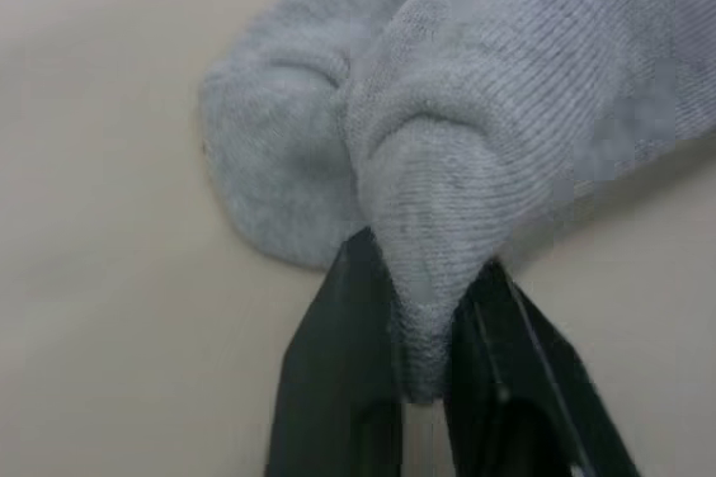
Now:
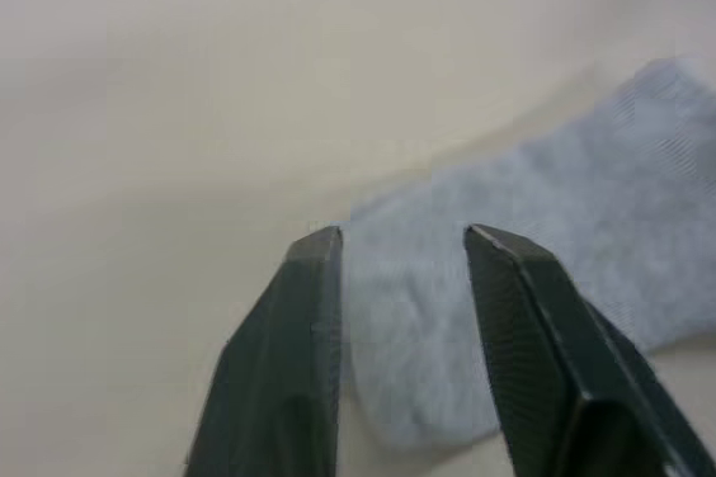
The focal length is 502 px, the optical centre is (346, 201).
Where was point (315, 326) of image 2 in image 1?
on the gripper
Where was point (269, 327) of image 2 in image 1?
on the gripper
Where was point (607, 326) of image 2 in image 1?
on the gripper
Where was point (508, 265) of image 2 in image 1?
on the gripper
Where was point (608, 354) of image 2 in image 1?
on the gripper
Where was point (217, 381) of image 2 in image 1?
on the gripper
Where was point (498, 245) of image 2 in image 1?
on the gripper
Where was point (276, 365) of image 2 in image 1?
on the gripper
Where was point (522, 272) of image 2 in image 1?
on the gripper
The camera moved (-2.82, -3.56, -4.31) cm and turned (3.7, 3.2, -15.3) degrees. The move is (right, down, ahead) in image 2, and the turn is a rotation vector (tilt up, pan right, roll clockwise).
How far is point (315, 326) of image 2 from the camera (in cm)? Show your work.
Match in image 1: it moves with the camera, so can't triangulate
Depth ≈ 6.6 cm
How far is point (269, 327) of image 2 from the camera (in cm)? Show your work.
Match in image 1: it moves with the camera, so can't triangulate
Depth ≈ 6.7 cm
